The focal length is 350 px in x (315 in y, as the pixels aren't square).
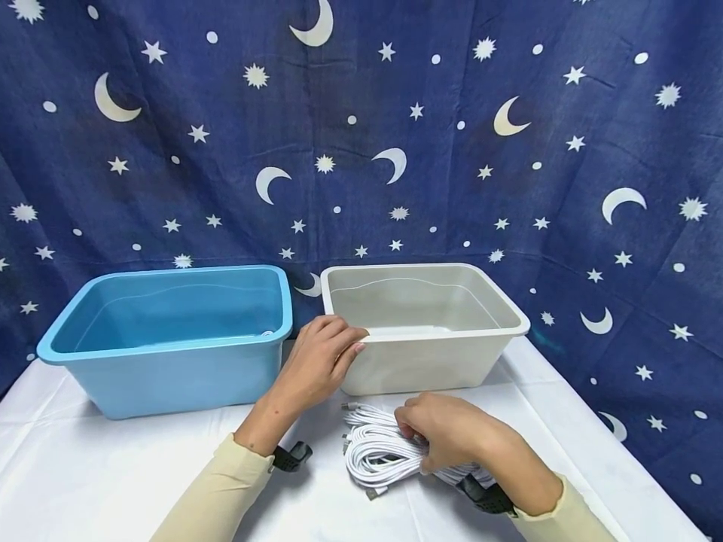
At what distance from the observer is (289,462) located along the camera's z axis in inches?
16.89

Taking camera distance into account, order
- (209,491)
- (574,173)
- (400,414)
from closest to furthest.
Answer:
(209,491) → (400,414) → (574,173)

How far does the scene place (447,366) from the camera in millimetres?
618

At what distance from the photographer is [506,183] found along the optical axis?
2.228 feet

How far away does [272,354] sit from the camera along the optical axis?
0.545 m

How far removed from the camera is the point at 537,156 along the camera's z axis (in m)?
0.654

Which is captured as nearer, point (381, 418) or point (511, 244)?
point (381, 418)

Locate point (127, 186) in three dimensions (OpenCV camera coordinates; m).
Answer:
(-0.377, -0.151, 0.540)

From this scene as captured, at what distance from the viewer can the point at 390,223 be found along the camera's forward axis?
68.4cm

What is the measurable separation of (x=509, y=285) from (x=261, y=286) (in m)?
0.544

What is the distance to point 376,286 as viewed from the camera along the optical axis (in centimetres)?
71.9

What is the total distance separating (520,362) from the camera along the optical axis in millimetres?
735

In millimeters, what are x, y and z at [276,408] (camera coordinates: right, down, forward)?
(-105, 187, 425)

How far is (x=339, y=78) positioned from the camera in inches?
20.41

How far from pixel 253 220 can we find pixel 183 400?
0.342 metres

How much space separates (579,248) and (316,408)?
0.570 metres

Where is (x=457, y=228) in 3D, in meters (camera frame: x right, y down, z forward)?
(0.188, -0.094, 0.712)

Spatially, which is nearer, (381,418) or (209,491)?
(209,491)

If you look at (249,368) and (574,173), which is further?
(574,173)

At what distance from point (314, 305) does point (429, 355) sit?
0.261 m

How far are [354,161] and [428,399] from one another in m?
0.428

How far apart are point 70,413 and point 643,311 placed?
0.953 m

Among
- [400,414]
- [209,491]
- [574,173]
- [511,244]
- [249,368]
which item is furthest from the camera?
[511,244]
